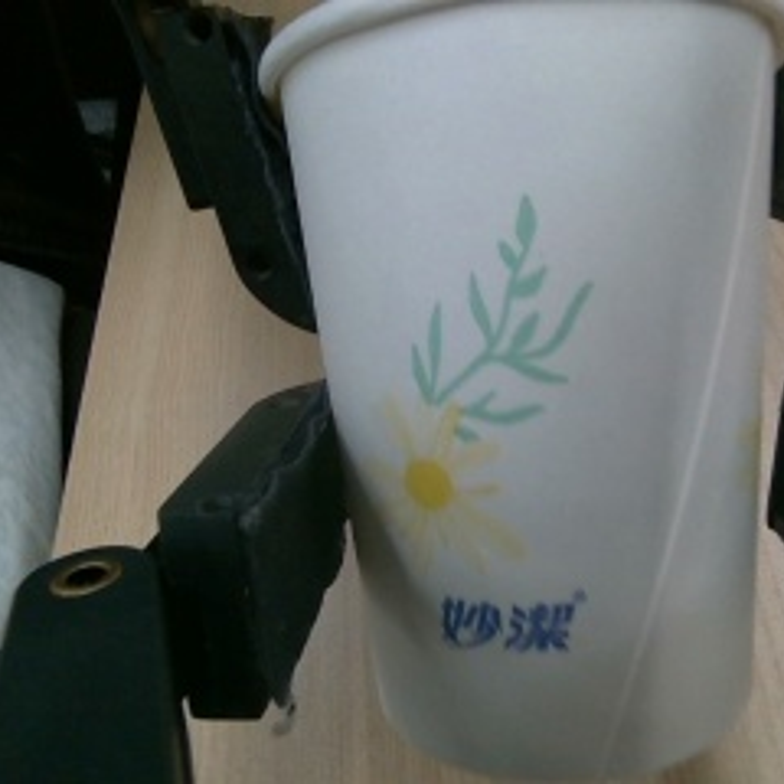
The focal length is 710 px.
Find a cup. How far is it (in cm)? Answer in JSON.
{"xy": [530, 138], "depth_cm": 6.4}
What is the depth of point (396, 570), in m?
0.079
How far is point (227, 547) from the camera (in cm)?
6.3
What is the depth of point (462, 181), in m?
0.066
